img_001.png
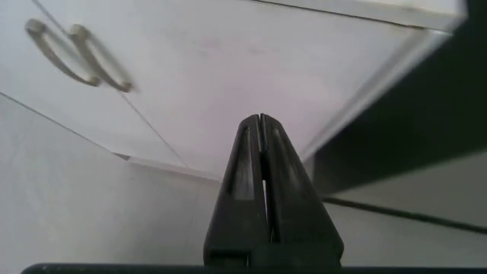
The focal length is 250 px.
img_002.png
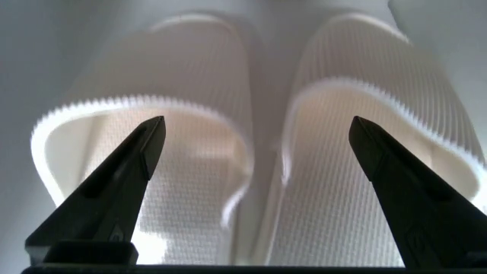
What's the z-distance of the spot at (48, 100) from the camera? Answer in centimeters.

That's 19.5 centimetres.

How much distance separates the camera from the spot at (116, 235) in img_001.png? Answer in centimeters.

I'd estimate 89.0 centimetres.

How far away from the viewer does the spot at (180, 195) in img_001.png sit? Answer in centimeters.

93.6 centimetres, roughly.

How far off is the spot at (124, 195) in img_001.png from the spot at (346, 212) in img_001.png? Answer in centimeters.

It's about 83.1 centimetres.

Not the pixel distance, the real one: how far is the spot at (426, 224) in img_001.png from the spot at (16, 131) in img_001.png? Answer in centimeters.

It's about 158.6 centimetres.

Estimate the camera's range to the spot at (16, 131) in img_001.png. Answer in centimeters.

About 95.6 centimetres from the camera.

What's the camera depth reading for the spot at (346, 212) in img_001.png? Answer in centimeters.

Somewhere near 92.2 centimetres.

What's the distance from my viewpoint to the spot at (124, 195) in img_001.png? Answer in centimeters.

92.8 centimetres from the camera.

